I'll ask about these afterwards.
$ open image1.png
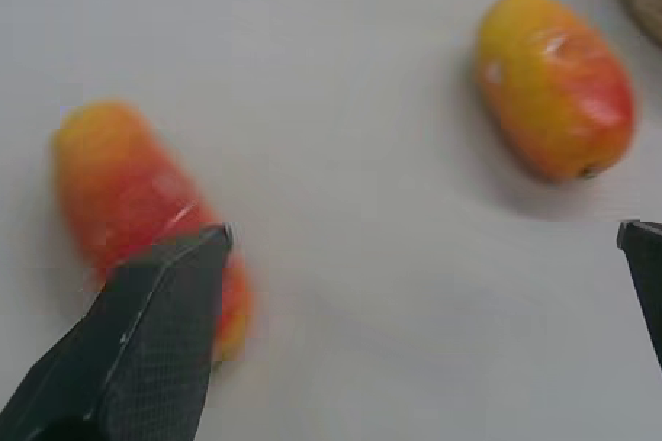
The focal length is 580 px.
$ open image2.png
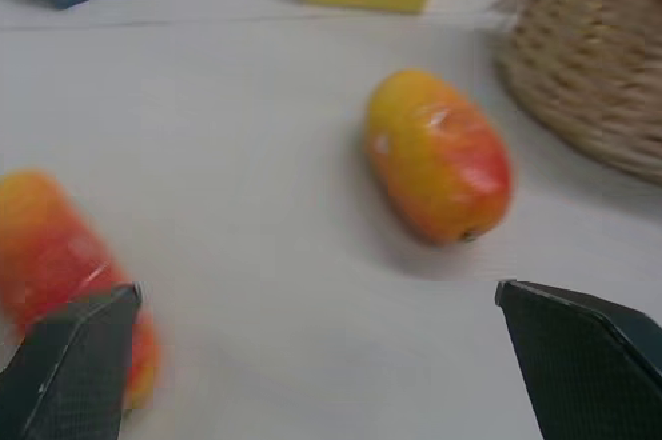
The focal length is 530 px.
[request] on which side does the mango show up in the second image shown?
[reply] right
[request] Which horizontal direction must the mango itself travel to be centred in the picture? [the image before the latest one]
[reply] left
